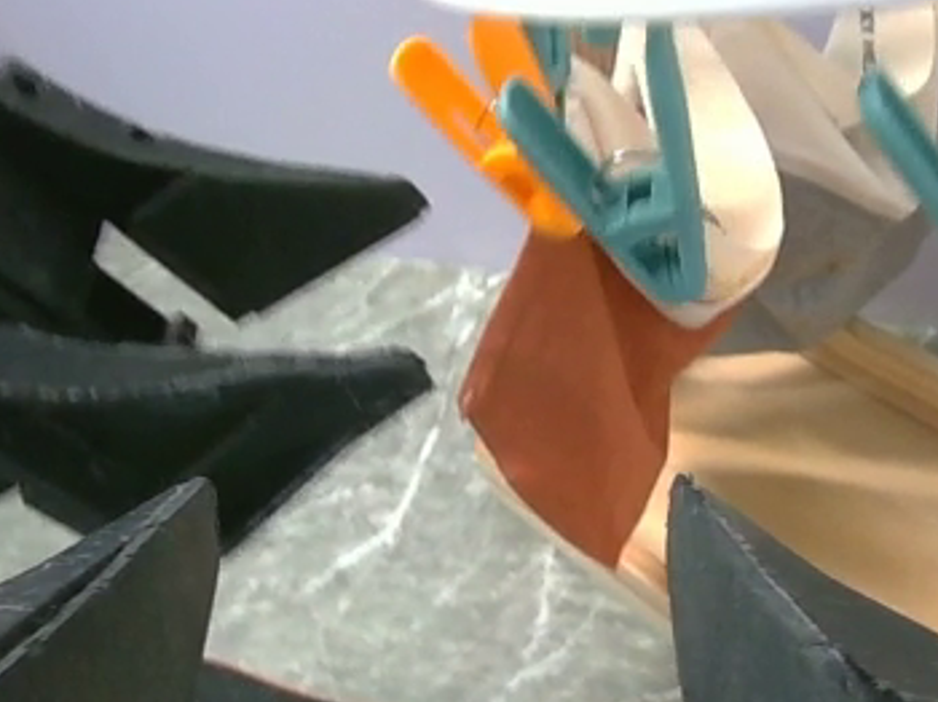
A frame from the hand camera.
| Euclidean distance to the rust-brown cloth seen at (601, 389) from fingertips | 0.320m. |
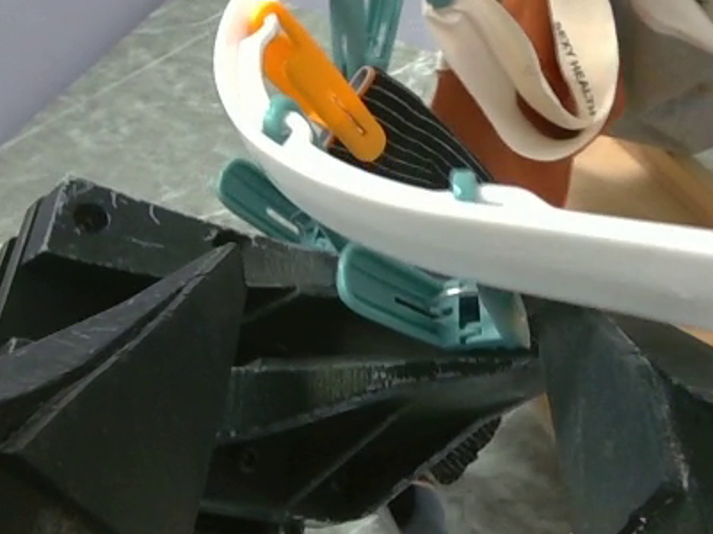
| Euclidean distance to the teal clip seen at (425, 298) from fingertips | 0.018m. |
